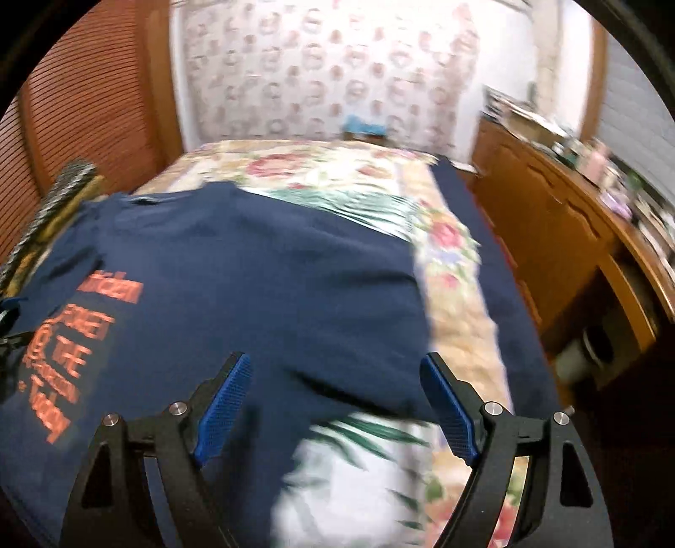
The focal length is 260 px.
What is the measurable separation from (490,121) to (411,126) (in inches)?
23.50

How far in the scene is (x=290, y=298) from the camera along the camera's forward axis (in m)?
0.193

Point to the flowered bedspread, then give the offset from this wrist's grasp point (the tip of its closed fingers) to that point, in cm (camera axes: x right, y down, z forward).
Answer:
(371, 177), offset (12.8, -46.9, 84.1)

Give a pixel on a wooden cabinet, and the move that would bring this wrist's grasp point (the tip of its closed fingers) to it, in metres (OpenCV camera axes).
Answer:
(561, 235), offset (1.017, -0.271, 0.731)

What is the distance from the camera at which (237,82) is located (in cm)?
140.7

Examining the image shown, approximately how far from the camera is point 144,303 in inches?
7.30

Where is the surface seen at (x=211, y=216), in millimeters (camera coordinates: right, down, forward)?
(-145, -80, 264)

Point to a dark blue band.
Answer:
[506,287]

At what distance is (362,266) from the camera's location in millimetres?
206

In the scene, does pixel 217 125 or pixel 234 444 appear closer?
pixel 234 444

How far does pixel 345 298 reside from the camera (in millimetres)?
193

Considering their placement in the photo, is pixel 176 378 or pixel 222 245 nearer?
pixel 176 378

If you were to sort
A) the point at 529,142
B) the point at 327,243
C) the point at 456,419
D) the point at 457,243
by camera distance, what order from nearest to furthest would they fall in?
1. the point at 456,419
2. the point at 327,243
3. the point at 457,243
4. the point at 529,142

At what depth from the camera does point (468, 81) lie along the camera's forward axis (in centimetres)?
127.4

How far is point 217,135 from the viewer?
5.646 feet

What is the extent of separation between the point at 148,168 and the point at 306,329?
4.427 feet

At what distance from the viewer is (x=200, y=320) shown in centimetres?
17.8

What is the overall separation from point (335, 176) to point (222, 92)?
145.8 cm

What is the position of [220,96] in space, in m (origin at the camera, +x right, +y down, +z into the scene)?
(-0.921, -1.480, 1.480)

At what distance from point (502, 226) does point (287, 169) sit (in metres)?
1.287
